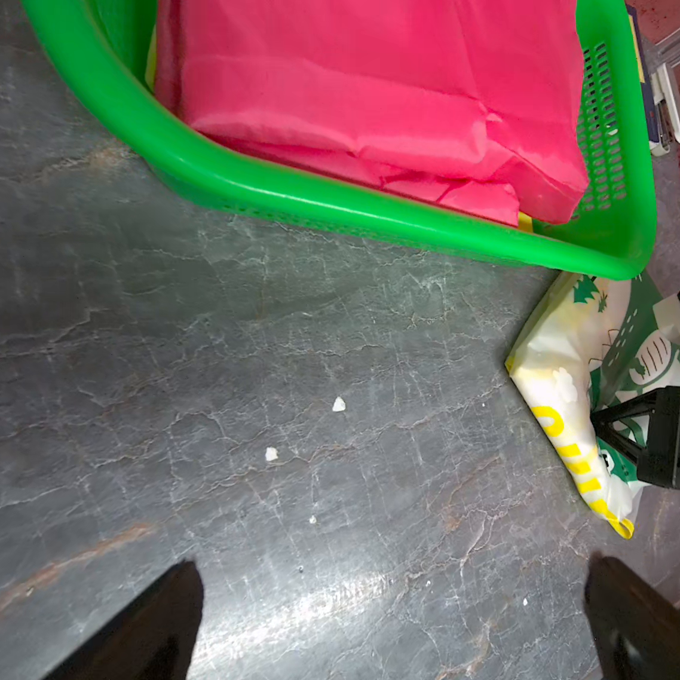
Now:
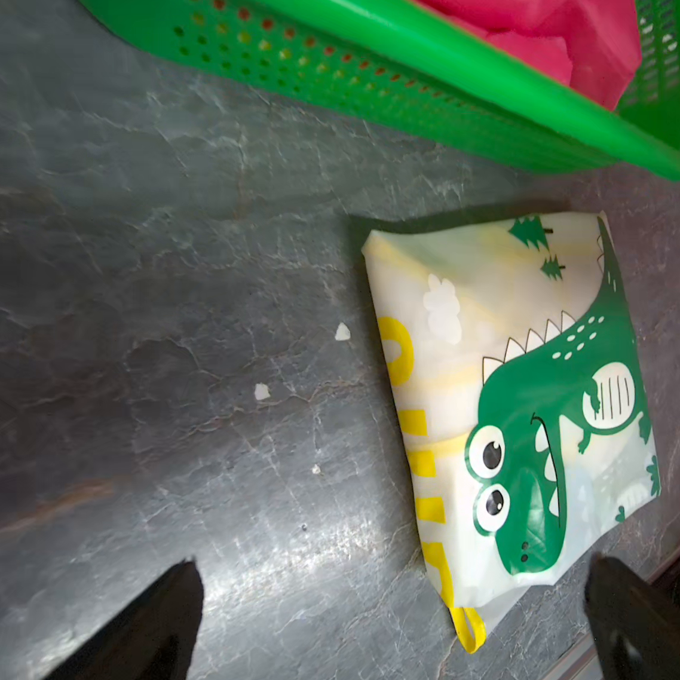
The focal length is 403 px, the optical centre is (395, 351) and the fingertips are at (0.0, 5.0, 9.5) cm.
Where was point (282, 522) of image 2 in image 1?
[283, 564]
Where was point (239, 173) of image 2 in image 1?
[261, 284]
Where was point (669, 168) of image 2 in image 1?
[608, 273]
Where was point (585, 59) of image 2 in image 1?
[536, 190]
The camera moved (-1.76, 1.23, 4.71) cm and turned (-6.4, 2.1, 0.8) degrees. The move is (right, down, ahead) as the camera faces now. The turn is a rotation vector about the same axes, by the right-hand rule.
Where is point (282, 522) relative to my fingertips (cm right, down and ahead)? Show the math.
Match in image 1: (283, 564)
Lens distortion: small
Corrected for the turn = (283, 564) rotated by (6.4, -2.1, -0.8) degrees = (276, 513)
Shift in y = 513 − 522 = -9 px, too small to triangulate
Depth ≈ 18.2 cm
Right of the camera ≈ -5.1 cm
Down from the camera ≈ 7.2 cm
Offset = (right, down, depth) − fingertips = (-5.1, 7.2, 18.2) − (0.0, 5.0, 9.5) = (-5.1, 2.2, 8.7) cm
Between the fingers? no
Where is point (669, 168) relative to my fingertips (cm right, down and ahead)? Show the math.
Match in image 1: (608, 273)
Lens distortion: small
Corrected for the turn = (608, 273) rotated by (6.4, -2.1, -0.8) degrees = (594, 224)
Shift in x = 594 − 669 = -75 px
Pixels from centre = 594 − 395 = 199 px
Depth = (focal length × move right − pixels from centre × move ahead) ÷ shift = (403 × (-1.76) − 199 × 4.71) ÷ (-75) = (-709.28 − 937.29) ÷ (-75) = -1646.57 ÷ (-75) = 22.0 cm
Right of the camera ≈ 15.0 cm
Down from the camera ≈ -9.4 cm
Offset = (right, down, depth) − fingertips = (15.0, -9.4, 22.0) − (0.0, 5.0, 9.5) = (15.0, -14.4, 12.5) cm
Between the fingers? no
